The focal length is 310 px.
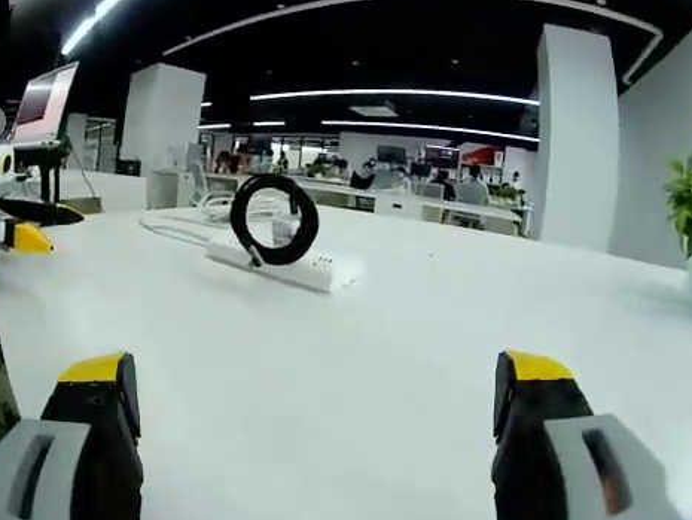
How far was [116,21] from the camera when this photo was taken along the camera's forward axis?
228.7 centimetres

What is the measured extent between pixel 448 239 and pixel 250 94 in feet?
16.923

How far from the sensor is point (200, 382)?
0.177 metres

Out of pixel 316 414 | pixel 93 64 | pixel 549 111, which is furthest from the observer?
pixel 93 64

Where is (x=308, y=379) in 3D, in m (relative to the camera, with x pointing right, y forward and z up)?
(-0.024, 0.203, -0.082)

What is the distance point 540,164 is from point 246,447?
3.095 meters

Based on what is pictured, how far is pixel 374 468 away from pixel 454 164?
207.44 inches

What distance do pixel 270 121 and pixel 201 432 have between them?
17.888 feet

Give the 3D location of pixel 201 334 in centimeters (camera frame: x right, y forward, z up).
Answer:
(-11.5, 23.3, -6.4)

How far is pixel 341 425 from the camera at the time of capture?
0.163 meters

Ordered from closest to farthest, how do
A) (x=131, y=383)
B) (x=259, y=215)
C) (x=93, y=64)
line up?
(x=131, y=383)
(x=259, y=215)
(x=93, y=64)

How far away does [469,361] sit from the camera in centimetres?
24.0

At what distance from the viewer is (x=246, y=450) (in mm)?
133

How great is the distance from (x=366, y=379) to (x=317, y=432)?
64mm

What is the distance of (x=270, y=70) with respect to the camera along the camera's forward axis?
171.10 inches

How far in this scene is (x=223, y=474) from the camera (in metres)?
0.114

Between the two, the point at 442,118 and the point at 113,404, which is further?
the point at 442,118

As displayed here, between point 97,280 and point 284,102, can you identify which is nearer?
point 97,280

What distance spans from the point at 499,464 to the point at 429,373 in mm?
160

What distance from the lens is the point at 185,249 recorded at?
1.465 ft

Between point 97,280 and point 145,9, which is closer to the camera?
point 97,280

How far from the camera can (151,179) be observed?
3892 mm

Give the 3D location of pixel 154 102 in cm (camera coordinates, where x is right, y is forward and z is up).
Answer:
(-287.7, 364.5, 232.3)
